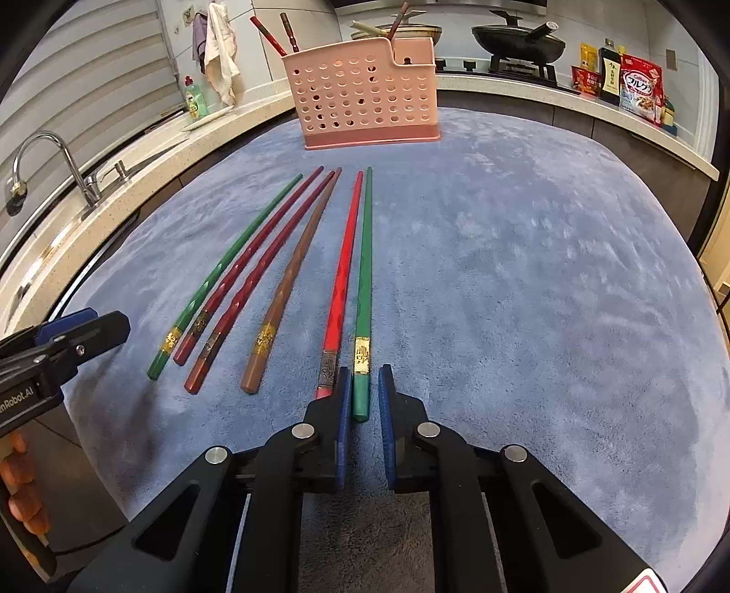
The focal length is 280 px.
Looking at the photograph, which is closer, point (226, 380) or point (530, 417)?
point (530, 417)

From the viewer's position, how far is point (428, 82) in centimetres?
24.9

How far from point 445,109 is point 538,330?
0.506 metres

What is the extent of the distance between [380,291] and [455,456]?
0.350 ft

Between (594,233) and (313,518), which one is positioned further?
(594,233)

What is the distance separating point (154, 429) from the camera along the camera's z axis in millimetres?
117

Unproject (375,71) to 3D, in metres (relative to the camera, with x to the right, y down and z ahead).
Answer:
(0.010, -0.271, 0.243)

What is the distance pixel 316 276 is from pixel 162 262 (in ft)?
0.576

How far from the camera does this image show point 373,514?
88 mm

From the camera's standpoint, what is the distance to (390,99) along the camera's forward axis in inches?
10.78

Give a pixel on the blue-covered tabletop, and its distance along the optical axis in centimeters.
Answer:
[525, 274], 15.1 centimeters

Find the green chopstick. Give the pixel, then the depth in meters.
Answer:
(364, 292), 0.157 meters

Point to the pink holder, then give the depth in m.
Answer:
[365, 96], 0.271 m

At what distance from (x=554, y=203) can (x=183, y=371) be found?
0.308 metres

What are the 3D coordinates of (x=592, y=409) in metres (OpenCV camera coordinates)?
(0.106, 0.048, 0.094)

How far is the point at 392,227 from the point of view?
19.5 cm

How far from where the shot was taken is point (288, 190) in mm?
255

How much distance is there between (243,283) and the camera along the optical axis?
180 millimetres

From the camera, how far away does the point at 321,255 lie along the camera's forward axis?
0.185 meters
